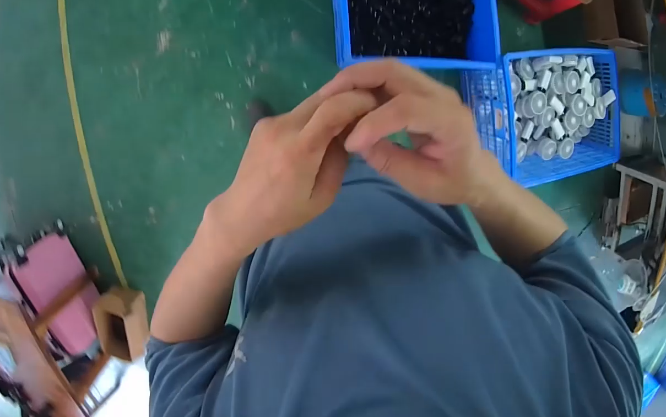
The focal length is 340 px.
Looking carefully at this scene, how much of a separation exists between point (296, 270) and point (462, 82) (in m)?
1.363

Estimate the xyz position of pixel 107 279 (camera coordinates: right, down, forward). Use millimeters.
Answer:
(-1295, 464, 1652)

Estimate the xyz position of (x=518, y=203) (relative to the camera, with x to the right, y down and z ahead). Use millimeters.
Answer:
(175, 0, 285)

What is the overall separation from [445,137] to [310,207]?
0.107 metres

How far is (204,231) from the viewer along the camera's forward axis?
0.920 feet

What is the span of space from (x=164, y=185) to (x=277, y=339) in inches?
57.16

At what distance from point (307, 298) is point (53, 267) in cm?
212.8

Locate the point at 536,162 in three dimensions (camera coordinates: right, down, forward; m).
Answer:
(0.918, -0.172, 1.314)

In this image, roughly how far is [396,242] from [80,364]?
2.343 metres

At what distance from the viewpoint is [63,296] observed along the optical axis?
1331 mm

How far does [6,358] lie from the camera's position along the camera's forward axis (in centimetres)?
90.6

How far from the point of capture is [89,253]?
160.2 cm

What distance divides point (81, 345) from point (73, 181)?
0.924 meters

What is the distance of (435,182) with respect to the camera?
22.4 centimetres

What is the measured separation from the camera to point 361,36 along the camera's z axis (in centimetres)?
115.4

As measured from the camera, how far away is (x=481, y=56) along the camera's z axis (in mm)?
1062

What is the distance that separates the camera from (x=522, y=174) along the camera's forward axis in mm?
1184

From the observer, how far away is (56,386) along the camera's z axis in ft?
3.218
